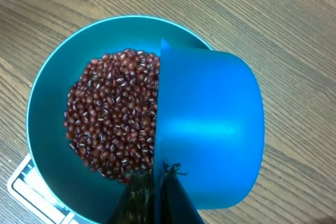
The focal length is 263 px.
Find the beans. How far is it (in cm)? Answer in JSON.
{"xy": [111, 117], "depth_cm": 24.4}
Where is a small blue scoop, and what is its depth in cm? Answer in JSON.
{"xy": [207, 126], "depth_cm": 10.1}
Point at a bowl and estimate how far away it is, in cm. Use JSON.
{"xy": [44, 117], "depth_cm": 21.7}
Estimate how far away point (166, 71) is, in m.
0.109
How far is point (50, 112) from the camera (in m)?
0.226
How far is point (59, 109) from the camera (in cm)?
23.6
